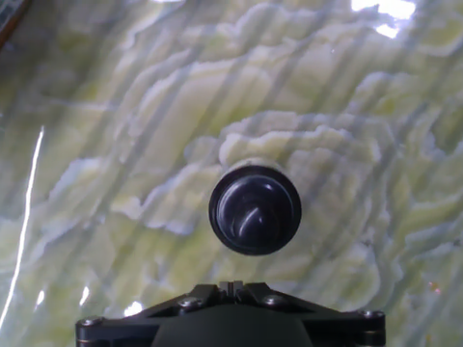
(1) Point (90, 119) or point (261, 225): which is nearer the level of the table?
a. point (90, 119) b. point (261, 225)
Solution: a.
